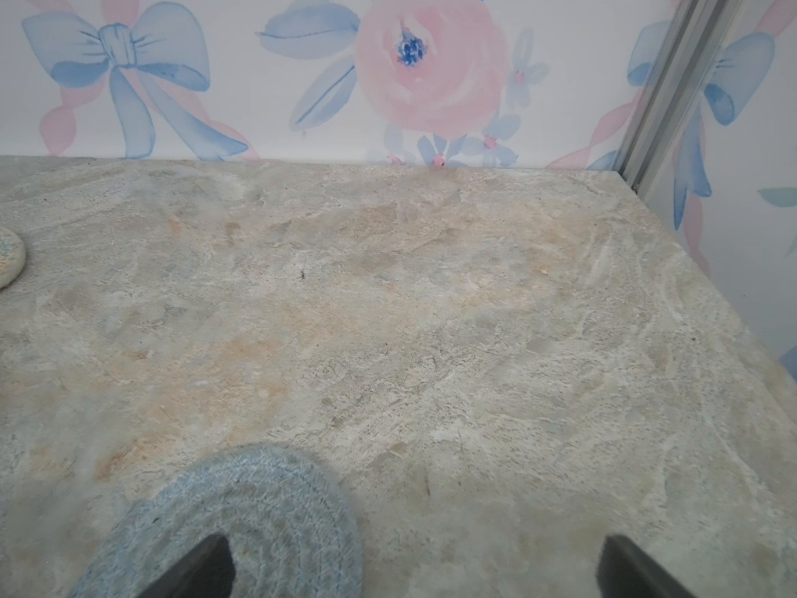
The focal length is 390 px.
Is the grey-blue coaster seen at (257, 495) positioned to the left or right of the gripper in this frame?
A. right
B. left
B

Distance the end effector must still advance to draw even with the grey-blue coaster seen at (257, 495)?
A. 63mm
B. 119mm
A

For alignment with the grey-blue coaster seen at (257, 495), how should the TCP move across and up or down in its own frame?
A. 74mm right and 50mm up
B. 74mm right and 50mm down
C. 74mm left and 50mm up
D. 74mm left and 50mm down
D

